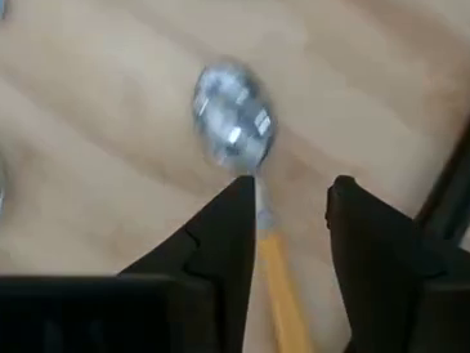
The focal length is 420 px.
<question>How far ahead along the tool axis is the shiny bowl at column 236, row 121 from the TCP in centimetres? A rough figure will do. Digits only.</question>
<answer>12</answer>
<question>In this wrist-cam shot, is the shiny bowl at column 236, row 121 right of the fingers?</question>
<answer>No</answer>
